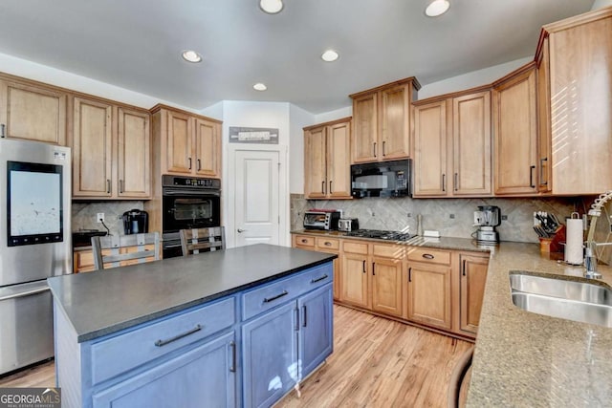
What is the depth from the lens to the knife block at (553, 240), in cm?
205.9
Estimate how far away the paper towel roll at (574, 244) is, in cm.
164.4
